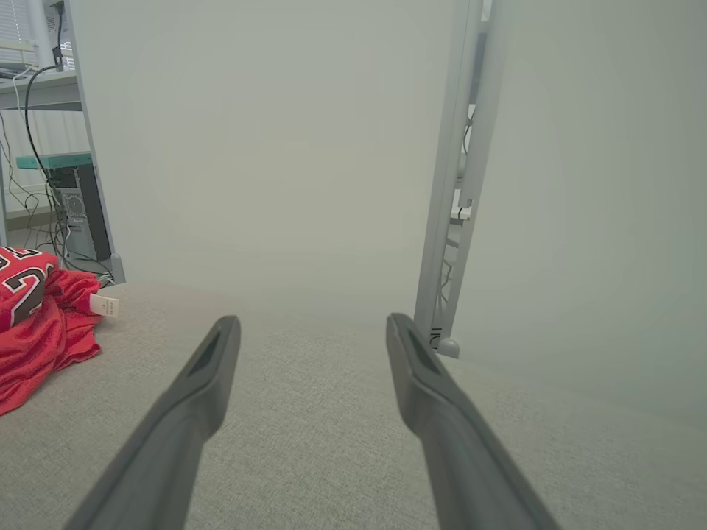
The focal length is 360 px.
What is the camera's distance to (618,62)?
0.507 meters

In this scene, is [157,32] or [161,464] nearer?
[161,464]

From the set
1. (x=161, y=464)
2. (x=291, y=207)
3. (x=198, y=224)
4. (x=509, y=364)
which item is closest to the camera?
(x=161, y=464)

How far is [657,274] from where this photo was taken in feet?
1.783

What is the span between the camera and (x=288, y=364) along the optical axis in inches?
14.29

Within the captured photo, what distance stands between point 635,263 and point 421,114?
1.244 ft

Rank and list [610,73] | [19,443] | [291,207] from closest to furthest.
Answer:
[19,443] < [610,73] < [291,207]

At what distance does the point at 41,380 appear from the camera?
291 mm

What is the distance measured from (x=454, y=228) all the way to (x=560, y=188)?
0.159 m

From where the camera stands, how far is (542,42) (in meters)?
0.535

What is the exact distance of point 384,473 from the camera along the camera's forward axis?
244 millimetres

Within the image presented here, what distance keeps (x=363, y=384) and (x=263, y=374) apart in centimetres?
9.8

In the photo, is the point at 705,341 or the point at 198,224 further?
the point at 198,224

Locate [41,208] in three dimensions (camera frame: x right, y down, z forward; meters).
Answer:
(-1.945, -0.364, 2.057)

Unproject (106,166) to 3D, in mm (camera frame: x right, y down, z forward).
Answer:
(-714, -288, 990)

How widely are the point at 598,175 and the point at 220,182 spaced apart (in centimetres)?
70.3

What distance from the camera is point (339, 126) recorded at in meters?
0.674

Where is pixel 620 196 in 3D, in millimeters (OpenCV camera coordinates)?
(361, -93, 541)

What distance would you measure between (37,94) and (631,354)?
173.3 cm

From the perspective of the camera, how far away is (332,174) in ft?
2.311

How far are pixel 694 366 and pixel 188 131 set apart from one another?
3.343 ft

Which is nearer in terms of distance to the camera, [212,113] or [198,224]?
[212,113]

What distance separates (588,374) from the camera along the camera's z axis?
0.614m
